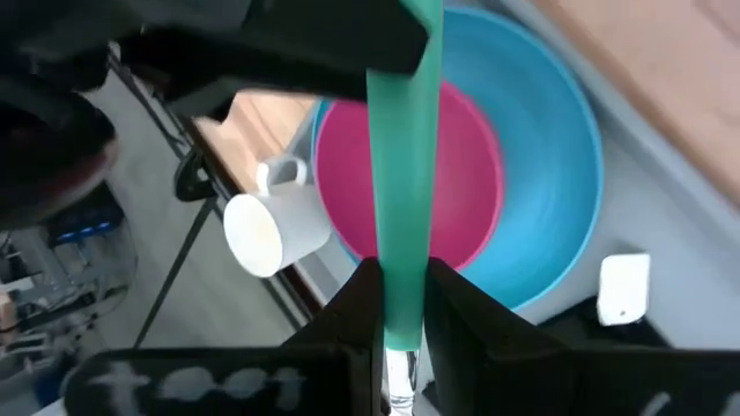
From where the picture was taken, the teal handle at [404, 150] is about 9.1 centimeters away.
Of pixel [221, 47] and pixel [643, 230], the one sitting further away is pixel [643, 230].
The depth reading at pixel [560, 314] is 30.4 centimeters.
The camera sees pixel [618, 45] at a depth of 23.8 centimeters.
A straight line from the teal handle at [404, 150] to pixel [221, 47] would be 7.0 centimeters long.
